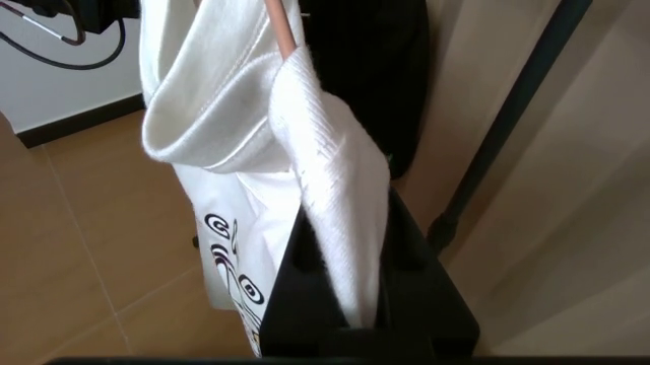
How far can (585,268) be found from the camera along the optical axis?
2.022 ft

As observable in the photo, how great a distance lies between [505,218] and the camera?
2.265 feet

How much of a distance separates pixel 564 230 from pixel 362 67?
48.7 centimetres

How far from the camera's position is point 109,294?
1.140 meters

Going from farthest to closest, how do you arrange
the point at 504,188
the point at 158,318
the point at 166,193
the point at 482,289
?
the point at 166,193, the point at 158,318, the point at 482,289, the point at 504,188

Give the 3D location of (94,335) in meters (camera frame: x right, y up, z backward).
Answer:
(-0.746, -0.486, -1.045)

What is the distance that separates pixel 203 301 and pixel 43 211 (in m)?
0.831

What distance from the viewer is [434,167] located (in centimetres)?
76.1

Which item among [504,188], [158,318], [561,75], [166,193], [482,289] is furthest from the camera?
[166,193]

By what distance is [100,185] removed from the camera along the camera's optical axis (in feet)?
4.822

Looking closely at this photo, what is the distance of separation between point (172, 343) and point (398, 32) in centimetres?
111.9

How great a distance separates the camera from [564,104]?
0.475m

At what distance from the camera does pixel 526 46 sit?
18.34 inches

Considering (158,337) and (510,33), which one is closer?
(510,33)

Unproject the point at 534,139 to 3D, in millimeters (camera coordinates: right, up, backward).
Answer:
(355, 79, -542)

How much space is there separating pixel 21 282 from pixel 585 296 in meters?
1.679

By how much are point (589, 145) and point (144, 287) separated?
132.8 centimetres

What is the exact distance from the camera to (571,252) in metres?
0.621

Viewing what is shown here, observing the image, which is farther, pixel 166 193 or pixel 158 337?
pixel 166 193

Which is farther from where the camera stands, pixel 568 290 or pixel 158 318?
pixel 158 318

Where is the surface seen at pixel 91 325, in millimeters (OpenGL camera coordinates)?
(-769, -464, -1063)

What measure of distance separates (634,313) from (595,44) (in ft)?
1.698

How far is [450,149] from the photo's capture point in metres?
0.693
